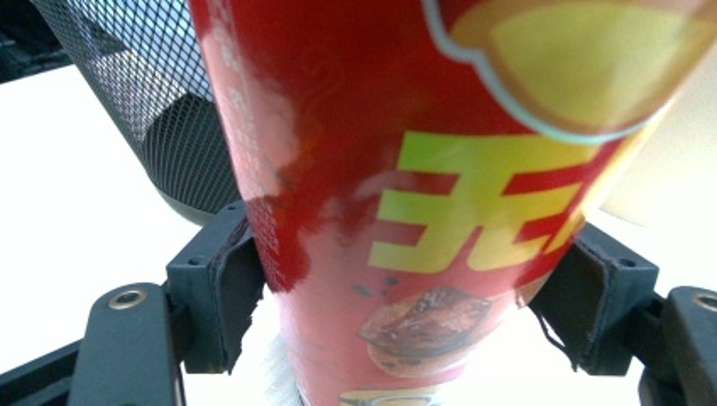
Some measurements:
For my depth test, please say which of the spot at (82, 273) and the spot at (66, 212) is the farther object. The spot at (66, 212)
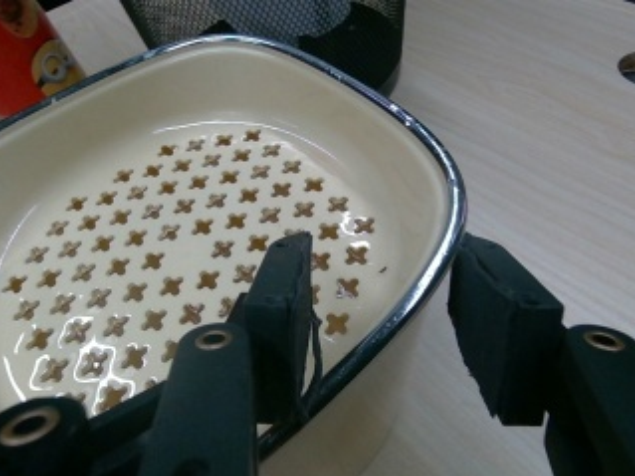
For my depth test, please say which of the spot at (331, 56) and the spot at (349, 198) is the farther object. The spot at (331, 56)
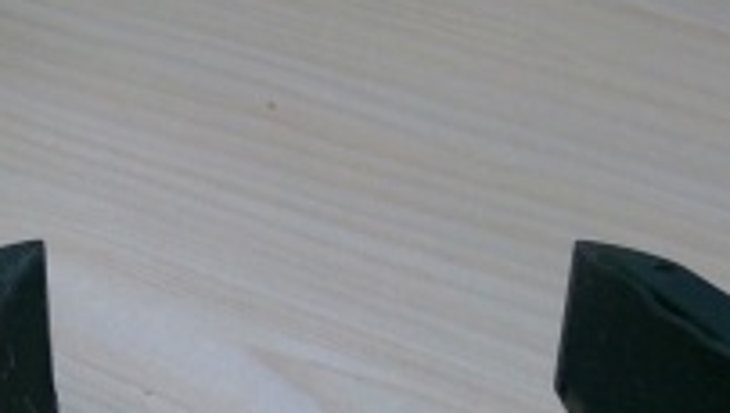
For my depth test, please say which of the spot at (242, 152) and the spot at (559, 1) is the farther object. The spot at (559, 1)
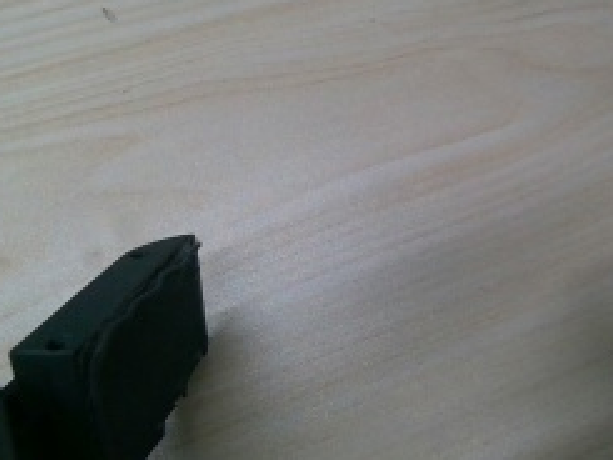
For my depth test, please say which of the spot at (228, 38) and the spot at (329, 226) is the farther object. The spot at (228, 38)
